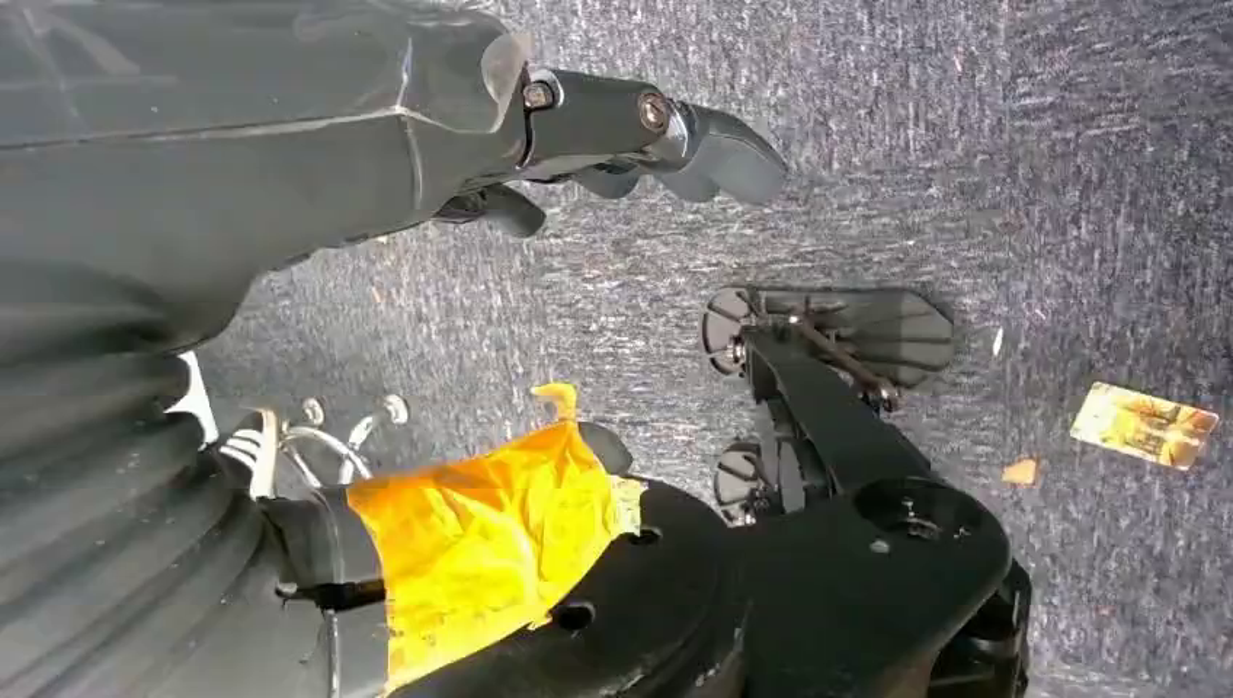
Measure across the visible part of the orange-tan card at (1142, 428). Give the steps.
Actual size: about 5.7 cm
Opposite edges: (1135, 456), (1152, 397)
Apparent size = sqrt((1152 - 1135)^2 + (456 - 397)^2) = 61 px
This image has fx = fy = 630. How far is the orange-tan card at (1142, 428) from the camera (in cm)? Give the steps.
Depth = focal length * actual size / apparent size = 630 * 5.7 / 61 = 58.9 cm
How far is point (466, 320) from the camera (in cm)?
90.0
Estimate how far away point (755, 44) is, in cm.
62.4
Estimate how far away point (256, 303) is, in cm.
112.6
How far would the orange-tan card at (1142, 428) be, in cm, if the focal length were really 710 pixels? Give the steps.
Depth = focal length * actual size / apparent size = 710 * 5.7 / 61 = 66.3 cm
